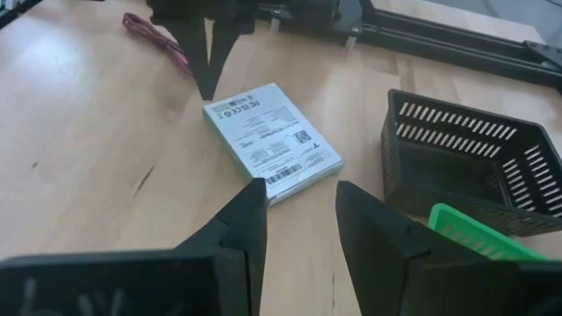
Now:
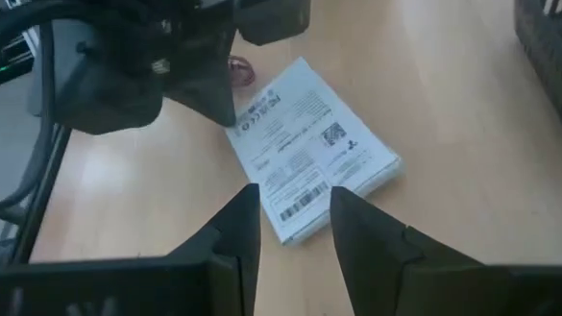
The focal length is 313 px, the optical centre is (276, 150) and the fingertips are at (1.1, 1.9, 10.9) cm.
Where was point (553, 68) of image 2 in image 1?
[390, 164]
